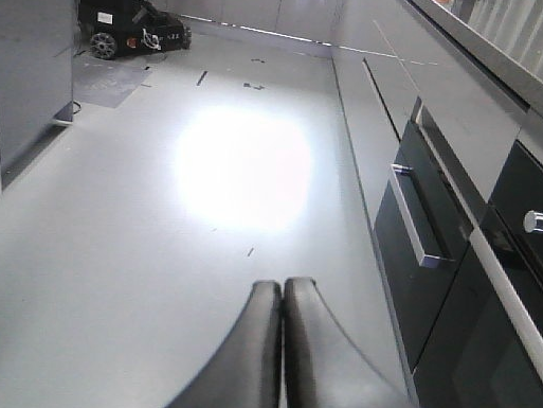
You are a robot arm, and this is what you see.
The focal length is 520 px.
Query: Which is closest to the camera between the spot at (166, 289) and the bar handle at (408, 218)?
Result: The bar handle at (408, 218).
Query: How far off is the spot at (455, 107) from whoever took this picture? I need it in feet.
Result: 3.8 feet.
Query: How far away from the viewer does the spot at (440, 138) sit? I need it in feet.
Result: 4.1 feet.
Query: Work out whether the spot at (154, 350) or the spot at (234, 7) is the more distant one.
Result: The spot at (234, 7).
